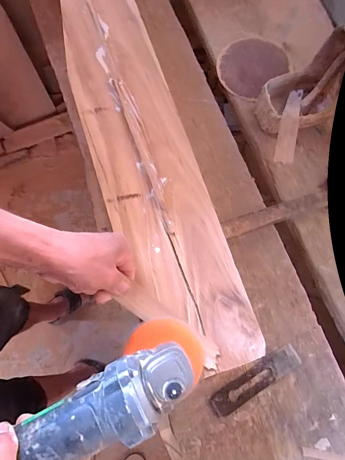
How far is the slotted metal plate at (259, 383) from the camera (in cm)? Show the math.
Edge pixels: (212, 410), (295, 351)
Physical span ≈ 17.8 cm
Span in the image = √((295 − 212)² + (410 − 351)²) = 102 px
Focal length ≈ 290 px
Distance = focal length × physical span / span in the image = 290 × 17.8 / 102 = 50.6 cm
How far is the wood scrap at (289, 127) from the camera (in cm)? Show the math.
Edge pixels: (294, 90), (282, 164)
Physical span ≈ 13.9 cm
Span in the image = √((294 − 282)² + (164 − 90)²) = 75 px
Distance = focal length × physical span / span in the image = 290 × 13.9 / 75 = 53.7 cm
